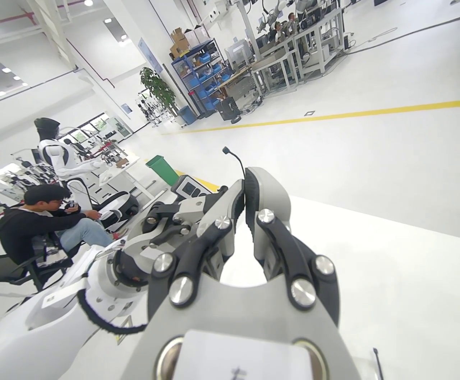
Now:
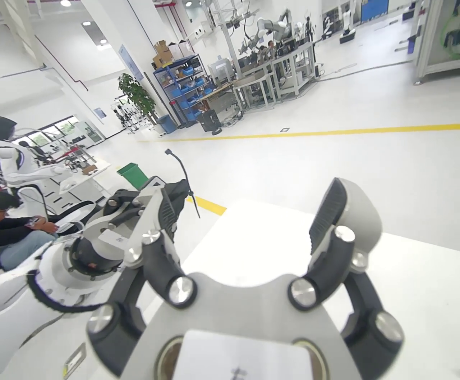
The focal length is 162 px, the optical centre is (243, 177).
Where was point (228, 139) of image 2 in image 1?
[248, 127]
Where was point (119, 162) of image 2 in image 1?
[146, 155]
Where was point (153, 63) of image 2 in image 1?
[170, 53]
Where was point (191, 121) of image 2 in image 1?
[210, 110]
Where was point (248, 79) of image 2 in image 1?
[267, 60]
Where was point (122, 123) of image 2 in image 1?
[146, 117]
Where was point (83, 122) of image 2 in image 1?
[113, 118]
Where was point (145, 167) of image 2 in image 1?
[169, 159]
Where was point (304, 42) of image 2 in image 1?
[331, 9]
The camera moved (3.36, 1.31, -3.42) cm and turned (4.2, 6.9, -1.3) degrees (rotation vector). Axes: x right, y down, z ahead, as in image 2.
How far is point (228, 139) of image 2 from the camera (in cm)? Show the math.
In image 1: (248, 127)
Lens distortion: small
Corrected for the turn = (248, 127) rotated by (-4.2, -6.9, 1.3) degrees = (230, 140)
Shift in x = 230 - 228 = 2 px, too small to triangulate
Depth ≈ 308.5 cm
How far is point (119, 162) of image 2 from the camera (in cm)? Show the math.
In image 1: (146, 155)
Lens distortion: small
Corrected for the turn = (146, 155) rotated by (-4.2, -6.9, 1.3) degrees = (119, 163)
Shift in y = 163 - 162 = 1 px, too small to triangulate
Depth ≈ 430.2 cm
